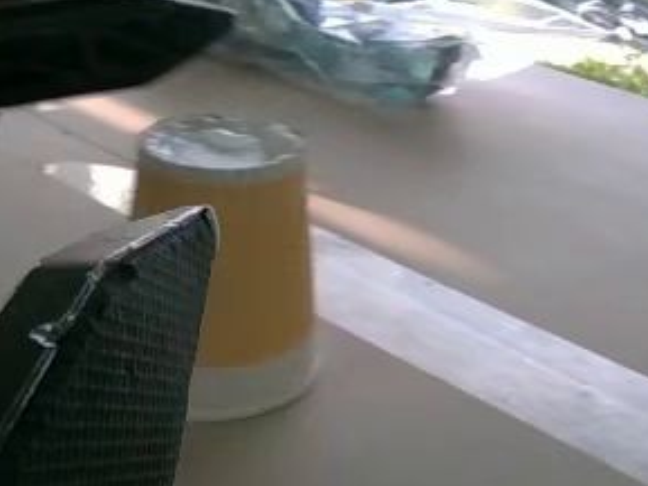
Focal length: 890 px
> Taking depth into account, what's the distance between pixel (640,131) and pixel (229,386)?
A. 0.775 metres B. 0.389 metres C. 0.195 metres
B
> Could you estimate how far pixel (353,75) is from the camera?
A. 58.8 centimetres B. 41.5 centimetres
A
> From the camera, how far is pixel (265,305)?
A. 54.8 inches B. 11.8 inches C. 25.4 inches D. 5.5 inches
B
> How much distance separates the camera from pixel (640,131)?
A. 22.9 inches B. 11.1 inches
A
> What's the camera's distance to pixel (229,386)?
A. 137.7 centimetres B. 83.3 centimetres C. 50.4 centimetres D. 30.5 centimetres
D
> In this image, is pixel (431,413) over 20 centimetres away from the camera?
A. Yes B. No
A
